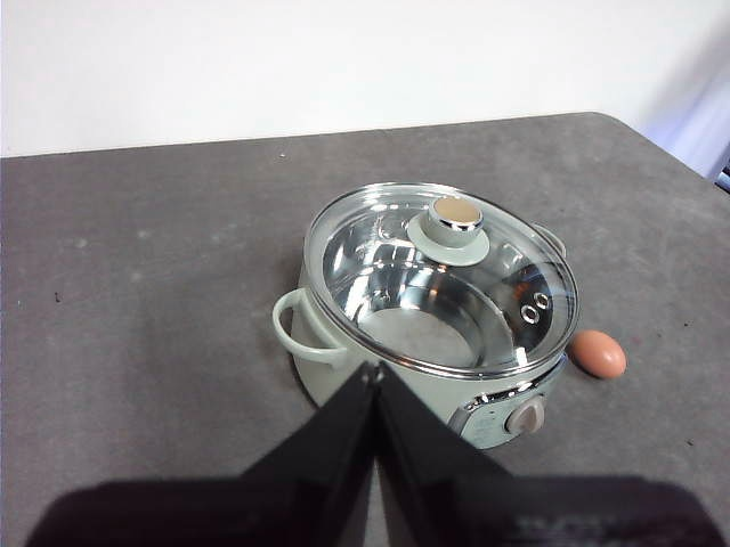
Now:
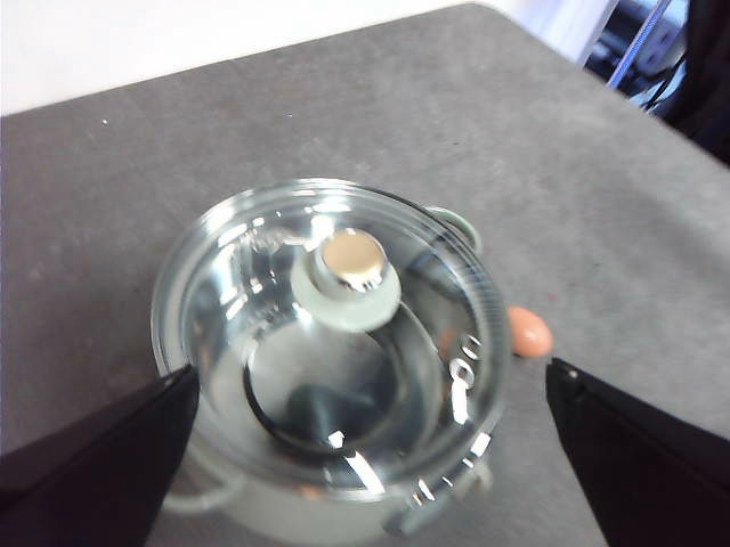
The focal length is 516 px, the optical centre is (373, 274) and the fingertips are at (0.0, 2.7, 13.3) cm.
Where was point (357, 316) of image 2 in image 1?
[452, 255]
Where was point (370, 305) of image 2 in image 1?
[462, 251]
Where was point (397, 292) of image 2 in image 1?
[484, 250]
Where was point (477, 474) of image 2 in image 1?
[533, 405]
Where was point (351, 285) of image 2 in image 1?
[451, 225]
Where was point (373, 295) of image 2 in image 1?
[466, 243]
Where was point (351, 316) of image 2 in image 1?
[448, 254]
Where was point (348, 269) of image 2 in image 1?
[452, 218]
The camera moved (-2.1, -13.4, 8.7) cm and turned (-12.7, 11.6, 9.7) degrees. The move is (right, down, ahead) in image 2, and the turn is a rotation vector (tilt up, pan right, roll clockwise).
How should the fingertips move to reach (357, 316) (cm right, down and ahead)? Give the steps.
Match in image 1: (452, 255)
Lens distortion: small
Without the rotation = (452, 255) rotated by (12.7, -11.6, -9.7) degrees = (334, 134)
Parallax in y = 134 − 316 = -182 px
Pixels from centre = 134 − 274 = -140 px
Depth = (focal length × move down − pixels from centre × move ahead) / parallax = (516 × (-13.4) − (-140) × 8.7) / (-182) = (-6914.4 − (-1218)) / (-182) = -5696.4 / (-182) = 31.3 cm
Right of the camera = (x − centre x) × depth / focal length = (357 − 373) × 31.3 / 516 = -1.0 cm
Down from the camera = (y − centre y) × depth / focal length = (316 − 274) × 31.3 / 516 = 2.5 cm
Offset = (right, down, depth) − fingertips = (-1.0, 2.5, 31.3) − (0.0, 2.7, 13.3) = (-1.0, -0.2, 18.0) cm
Would the fingertips close on that exact spot? no
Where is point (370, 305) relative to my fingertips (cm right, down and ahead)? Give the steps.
Match in image 1: (462, 251)
Lens distortion: small
Without the rotation = (462, 251) rotated by (12.7, -11.6, -9.7) degrees = (343, 128)
Parallax in y = 128 − 305 = -177 px
Pixels from centre = 128 − 274 = -146 px
Depth = (focal length × move down − pixels from centre × move ahead) / parallax = (516 × (-13.4) − (-146) × 8.7) / (-177) = (-6914.4 − (-1270.2)) / (-177) = -5644.2 / (-177) = 31.9 cm
Right of the camera = (x − centre x) × depth / focal length = (370 − 373) × 31.9 / 516 = -0.2 cm
Down from the camera = (y − centre y) × depth / focal length = (305 − 274) × 31.9 / 516 = 1.9 cm
Offset = (right, down, depth) − fingertips = (-0.2, 1.9, 31.9) − (0.0, 2.7, 13.3) = (-0.2, -0.8, 18.6) cm
Would the fingertips close on that exact spot? no
